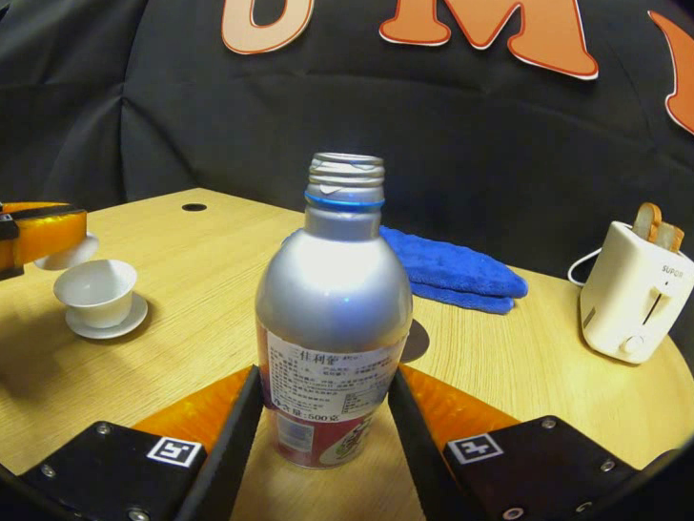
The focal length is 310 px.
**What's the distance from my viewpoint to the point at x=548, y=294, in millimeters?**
433

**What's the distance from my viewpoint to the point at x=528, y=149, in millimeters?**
387

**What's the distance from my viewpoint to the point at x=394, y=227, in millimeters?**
562

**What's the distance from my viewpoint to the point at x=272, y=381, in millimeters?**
111

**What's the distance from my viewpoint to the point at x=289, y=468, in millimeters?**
153

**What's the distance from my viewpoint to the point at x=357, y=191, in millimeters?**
90

